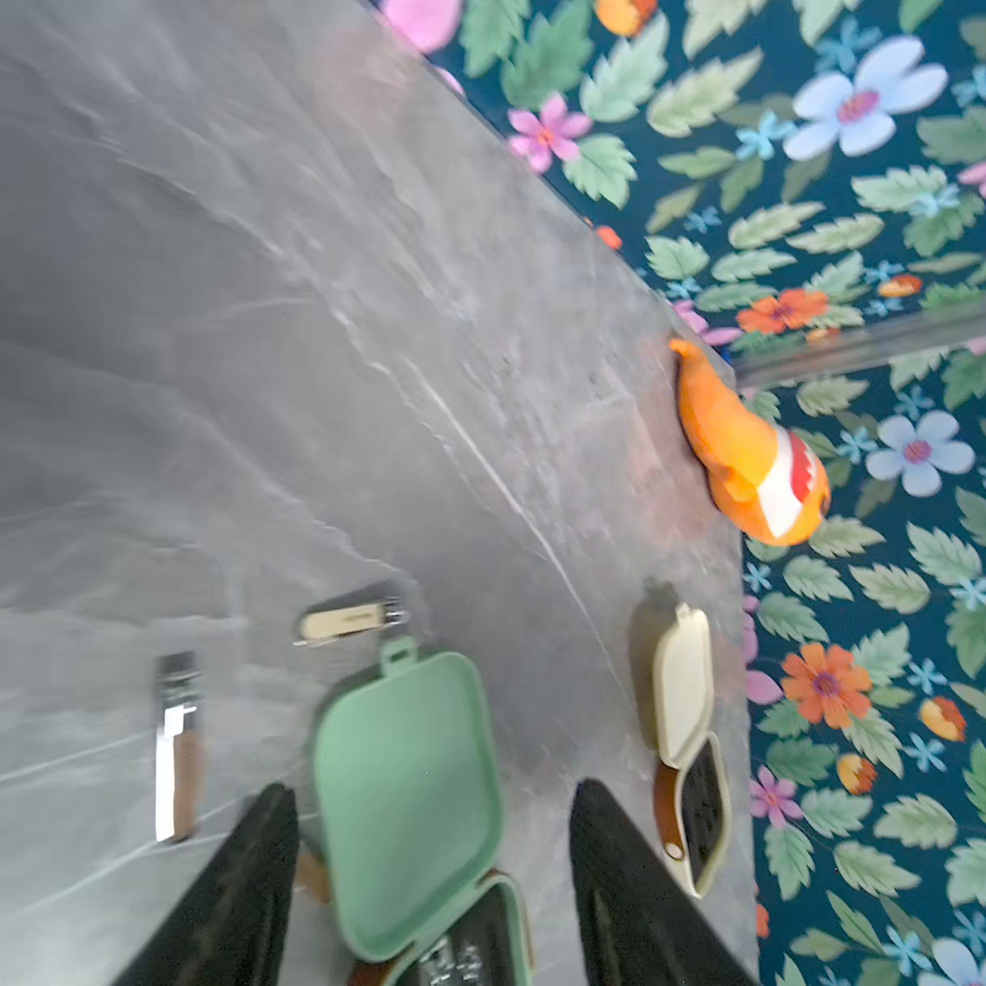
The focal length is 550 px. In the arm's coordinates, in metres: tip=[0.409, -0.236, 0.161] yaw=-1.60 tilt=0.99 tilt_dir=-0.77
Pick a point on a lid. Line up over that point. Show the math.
Lid: at (402, 762)
Where the gripper would land: (146, 709)
Gap right in the image ~ 0.122 m
Gap up in the image ~ -0.037 m
Image right, in the arm's axes = (cos(yaw), sin(yaw)) = (cos(-1.60), sin(-1.60)) = (-0.029, -1.000)
Image up, in the arm's axes = (-sin(yaw), cos(yaw)) = (1.000, -0.029)
Move = gap right * image right + gap up * image up = 0.122 * (-0.029, -1.000) + (-0.037) * (1.000, -0.029) = (-0.041, -0.121) m
Target = tip + move = (0.409, -0.236) + (-0.041, -0.121) = (0.368, -0.357) m
Length of the move = sqrt((-0.041)**2 + (-0.121)**2) = 0.128 m
Lined up before the move (within 0.02 m)? 0.128 >= 0.02, so no
